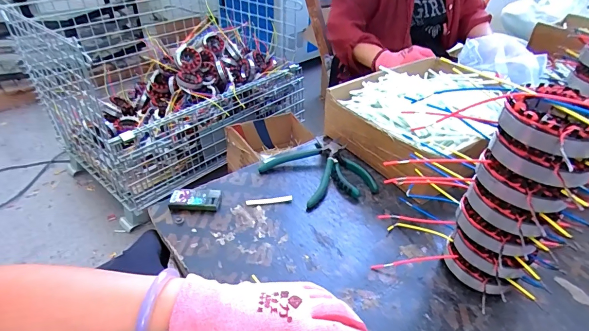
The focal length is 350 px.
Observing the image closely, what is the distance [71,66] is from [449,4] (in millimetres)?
1189

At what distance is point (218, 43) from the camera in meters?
1.387

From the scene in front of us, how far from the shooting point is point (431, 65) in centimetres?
73.5

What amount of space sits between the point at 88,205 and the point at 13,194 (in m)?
0.319

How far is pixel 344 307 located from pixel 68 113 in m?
1.301

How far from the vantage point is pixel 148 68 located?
5.577ft

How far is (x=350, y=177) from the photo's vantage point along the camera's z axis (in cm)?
57.2

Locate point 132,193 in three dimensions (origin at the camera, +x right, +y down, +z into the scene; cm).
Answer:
(-51.4, 9.0, 114.5)

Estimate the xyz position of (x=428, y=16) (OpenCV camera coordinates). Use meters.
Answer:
(0.377, -0.418, 0.983)

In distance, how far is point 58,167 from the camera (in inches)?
60.17

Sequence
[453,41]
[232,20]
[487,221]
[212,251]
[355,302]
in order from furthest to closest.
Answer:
[232,20], [453,41], [212,251], [355,302], [487,221]

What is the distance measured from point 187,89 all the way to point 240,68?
23.2cm

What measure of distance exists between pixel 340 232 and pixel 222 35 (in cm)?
124.5

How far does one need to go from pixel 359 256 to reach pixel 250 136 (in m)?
0.847

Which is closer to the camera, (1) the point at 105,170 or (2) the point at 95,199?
(1) the point at 105,170

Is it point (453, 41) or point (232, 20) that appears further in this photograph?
point (232, 20)

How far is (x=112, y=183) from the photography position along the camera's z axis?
1219 millimetres

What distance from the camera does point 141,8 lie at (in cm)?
173.4

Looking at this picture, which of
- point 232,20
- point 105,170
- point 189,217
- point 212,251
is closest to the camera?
point 212,251

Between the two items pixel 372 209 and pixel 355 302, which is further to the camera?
pixel 372 209

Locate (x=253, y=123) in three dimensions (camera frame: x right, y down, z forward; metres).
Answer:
(-0.138, -0.140, 1.199)

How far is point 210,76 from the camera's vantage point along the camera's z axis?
132.2cm

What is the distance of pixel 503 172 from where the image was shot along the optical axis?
0.334 metres
